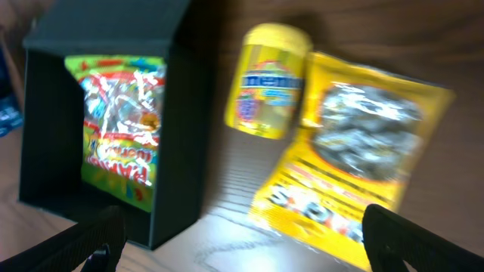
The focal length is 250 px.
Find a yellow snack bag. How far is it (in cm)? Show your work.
Pixel: (372, 110)
Opposite edges: (309, 244), (383, 72)
Span in the image = √((383 - 309)² + (244 - 72)²) = 187 px
True span ≈ 15.9 cm
Distance from the camera = focal length · true span / span in the image = 250 · 15.9 / 187 = 21.3 cm
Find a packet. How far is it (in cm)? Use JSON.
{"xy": [122, 79], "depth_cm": 27.5}
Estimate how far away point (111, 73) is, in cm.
27.8
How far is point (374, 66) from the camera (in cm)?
22.0
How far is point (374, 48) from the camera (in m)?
0.220
